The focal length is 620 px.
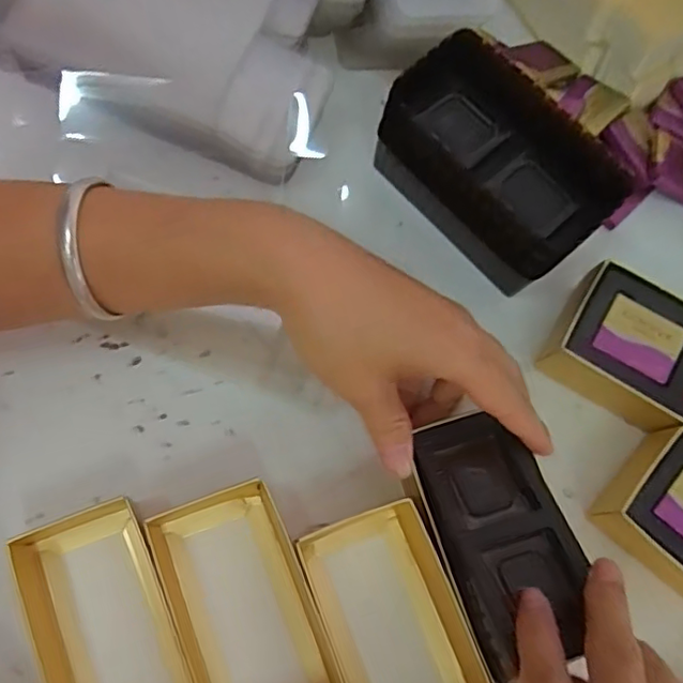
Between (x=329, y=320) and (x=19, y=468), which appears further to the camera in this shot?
(x=19, y=468)

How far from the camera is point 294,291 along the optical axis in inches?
9.05

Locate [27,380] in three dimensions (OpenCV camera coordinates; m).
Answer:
(-0.159, 0.019, 0.297)

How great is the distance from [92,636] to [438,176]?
0.277 m

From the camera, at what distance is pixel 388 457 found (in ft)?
0.912

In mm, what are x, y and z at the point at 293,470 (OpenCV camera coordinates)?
(-24, 65, 301)

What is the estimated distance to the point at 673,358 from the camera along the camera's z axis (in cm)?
31.7

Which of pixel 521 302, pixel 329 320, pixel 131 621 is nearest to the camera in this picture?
pixel 329 320

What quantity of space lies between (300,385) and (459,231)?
116 millimetres

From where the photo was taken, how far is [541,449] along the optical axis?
0.286 metres

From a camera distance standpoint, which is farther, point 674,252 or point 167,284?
point 674,252

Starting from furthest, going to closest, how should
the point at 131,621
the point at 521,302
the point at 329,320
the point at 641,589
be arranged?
the point at 521,302, the point at 641,589, the point at 131,621, the point at 329,320

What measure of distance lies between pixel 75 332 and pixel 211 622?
0.528 ft

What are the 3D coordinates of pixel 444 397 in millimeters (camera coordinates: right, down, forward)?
(49, 29, 308)

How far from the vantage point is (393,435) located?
0.276 meters

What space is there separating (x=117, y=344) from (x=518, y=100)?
0.759 feet

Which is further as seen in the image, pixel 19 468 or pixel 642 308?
pixel 642 308

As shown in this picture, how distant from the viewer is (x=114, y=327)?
0.313 m

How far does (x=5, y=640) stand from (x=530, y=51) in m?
0.420

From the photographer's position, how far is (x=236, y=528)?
0.945 feet

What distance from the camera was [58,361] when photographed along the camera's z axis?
11.87 inches

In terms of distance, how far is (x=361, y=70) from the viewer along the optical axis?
0.384 meters

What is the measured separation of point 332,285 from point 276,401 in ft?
0.329
